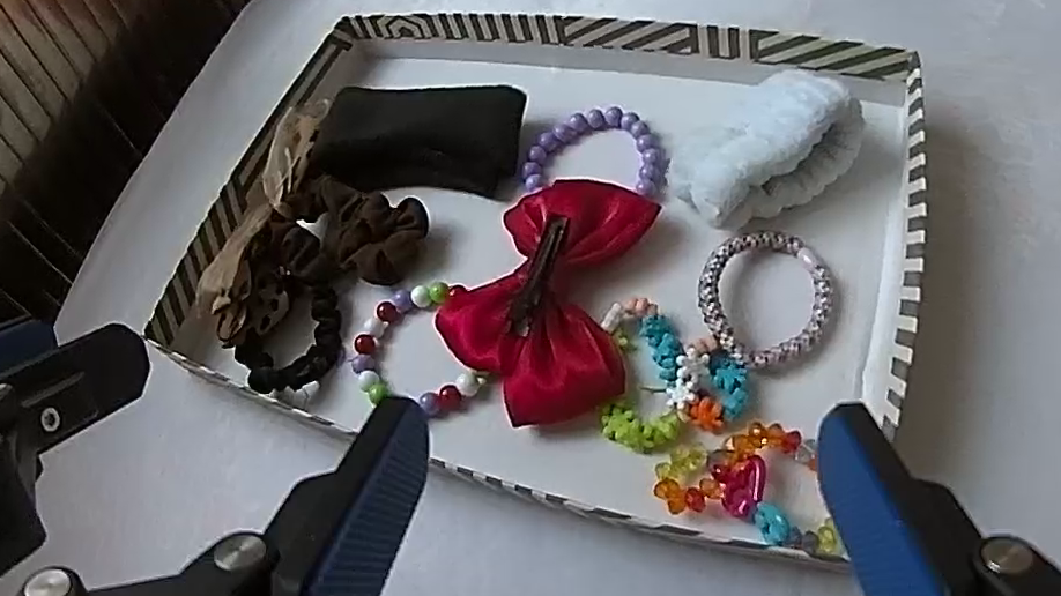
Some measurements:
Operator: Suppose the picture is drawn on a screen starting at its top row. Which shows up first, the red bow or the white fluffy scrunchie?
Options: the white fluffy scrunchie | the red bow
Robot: the white fluffy scrunchie
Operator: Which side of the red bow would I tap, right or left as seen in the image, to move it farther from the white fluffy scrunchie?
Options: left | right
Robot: right
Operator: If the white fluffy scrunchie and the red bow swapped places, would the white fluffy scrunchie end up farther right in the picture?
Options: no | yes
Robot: no
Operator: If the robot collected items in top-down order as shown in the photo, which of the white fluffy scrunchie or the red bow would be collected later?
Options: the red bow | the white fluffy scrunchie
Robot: the red bow
